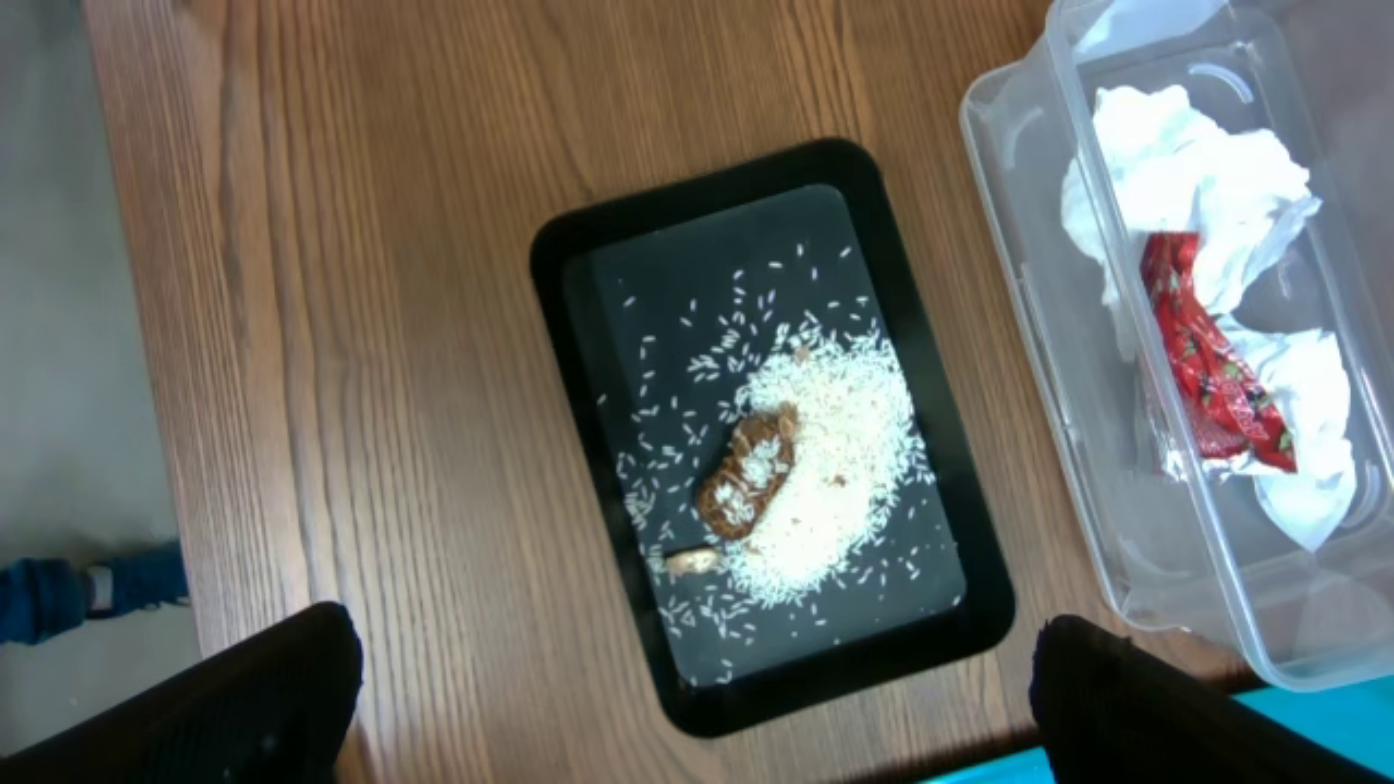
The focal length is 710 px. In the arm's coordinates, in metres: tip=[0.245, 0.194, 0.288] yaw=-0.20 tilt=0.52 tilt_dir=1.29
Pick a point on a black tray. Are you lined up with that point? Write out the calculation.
Black tray: at (645, 253)
Spot straight below the gripper: (672, 489)
Gap right in the picture ~ -0.016 m
Gap up in the picture ~ 0.131 m
Picture right, in the arm's axes = (cos(yaw), sin(yaw)) = (cos(-0.20), sin(-0.20)) = (0.980, -0.199)
Picture up, in the arm's axes = (-sin(yaw), cos(yaw)) = (0.199, 0.980)
Move = gap right * picture right + gap up * picture up = -0.016 * (0.980, -0.199) + 0.131 * (0.199, 0.980) = (0.010, 0.132) m
New position = tip + move = (0.245, 0.194) + (0.010, 0.132) = (0.255, 0.326) m
Distance to move = sqrt(0.010**2 + 0.132**2) = 0.132 m
Lined up (within 0.02 m)? 0.132 >= 0.02, so no
